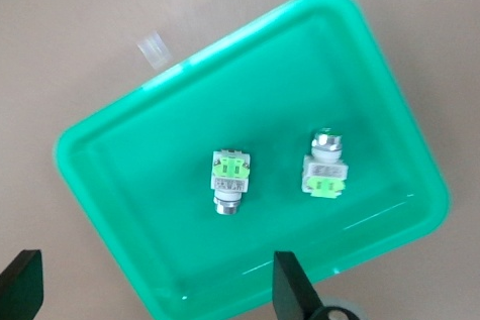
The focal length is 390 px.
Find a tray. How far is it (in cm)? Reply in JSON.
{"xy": [162, 310], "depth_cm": 42.7}
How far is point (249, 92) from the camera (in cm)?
40.1
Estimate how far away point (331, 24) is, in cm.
37.5
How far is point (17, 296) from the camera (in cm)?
12.7
